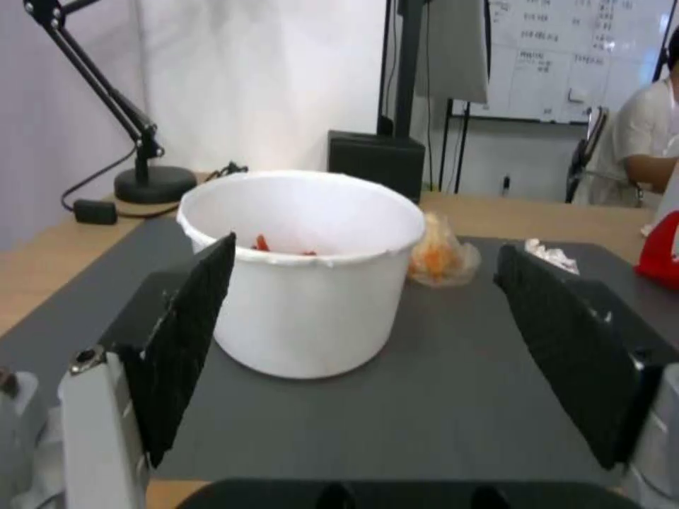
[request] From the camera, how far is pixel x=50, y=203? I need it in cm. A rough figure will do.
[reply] 80
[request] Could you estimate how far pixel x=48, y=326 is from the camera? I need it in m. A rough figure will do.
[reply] 0.31
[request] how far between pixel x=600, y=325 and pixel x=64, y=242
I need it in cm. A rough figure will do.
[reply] 58
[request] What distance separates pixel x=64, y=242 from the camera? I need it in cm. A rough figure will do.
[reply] 46
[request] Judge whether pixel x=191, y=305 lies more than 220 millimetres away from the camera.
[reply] no
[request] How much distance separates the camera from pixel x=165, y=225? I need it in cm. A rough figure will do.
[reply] 53
